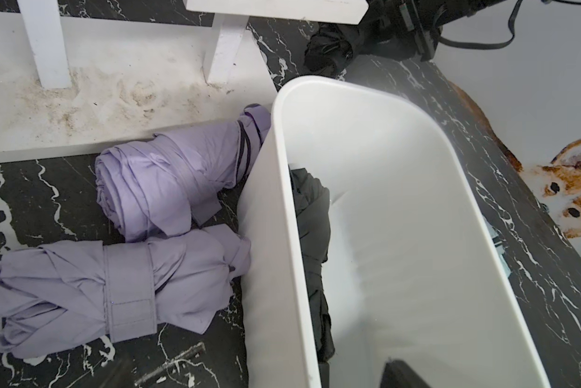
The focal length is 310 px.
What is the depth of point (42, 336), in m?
0.182
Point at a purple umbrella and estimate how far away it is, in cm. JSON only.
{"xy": [68, 293], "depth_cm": 18.8}
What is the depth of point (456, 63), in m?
0.624
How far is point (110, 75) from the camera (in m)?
0.312
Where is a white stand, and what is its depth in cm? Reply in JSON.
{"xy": [40, 13], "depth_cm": 22.7}
